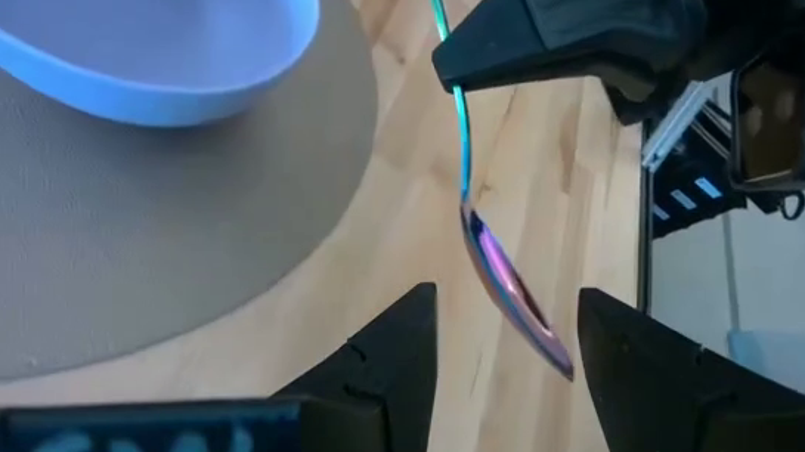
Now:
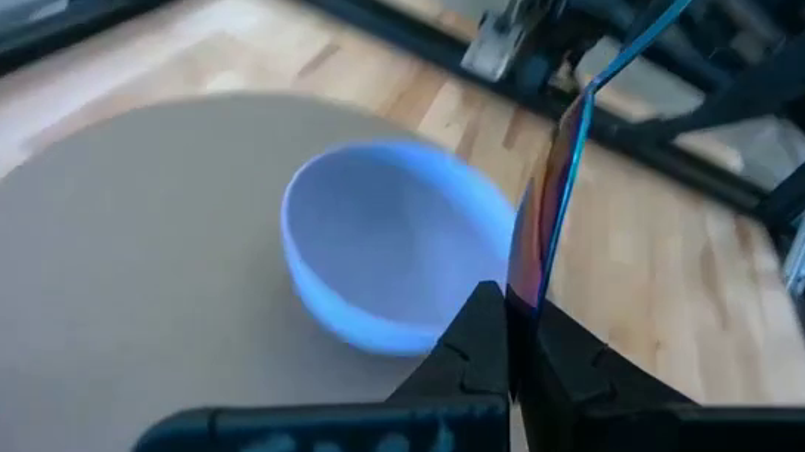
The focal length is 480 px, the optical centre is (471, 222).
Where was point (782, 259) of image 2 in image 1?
[646, 137]
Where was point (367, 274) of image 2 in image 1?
[107, 23]
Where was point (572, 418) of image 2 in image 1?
on the gripper
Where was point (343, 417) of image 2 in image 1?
on the gripper
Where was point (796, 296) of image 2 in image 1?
[648, 173]
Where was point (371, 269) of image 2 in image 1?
[116, 19]
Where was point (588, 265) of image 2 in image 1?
[434, 92]
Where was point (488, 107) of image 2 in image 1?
out of view
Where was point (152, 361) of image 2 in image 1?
out of view
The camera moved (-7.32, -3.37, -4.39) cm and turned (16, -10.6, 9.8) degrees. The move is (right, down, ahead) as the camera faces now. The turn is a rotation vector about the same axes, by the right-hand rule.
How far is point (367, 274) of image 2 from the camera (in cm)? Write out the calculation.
Match in image 1: (107, 23)
Lens distortion: small
With the camera's turn undone = (107, 23) rotated by (-16, 10.6, -9.8) degrees = (232, 226)
Parallax in x = 232 - 367 = -135 px
Pixels from centre = 232 - 471 = -239 px
Depth = (focal length · move right - pixels from centre · move ahead) / parallax = (480 · (-7.32) - (-239) · (-4.39)) / (-135) = (-3513.6 - 1049.21) / (-135) = -4562.81 / (-135) = 33.8 cm
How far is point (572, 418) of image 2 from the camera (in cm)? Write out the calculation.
Match in image 1: it moves with the camera, so can't triangulate
Depth by eye ≈ 6.2 cm
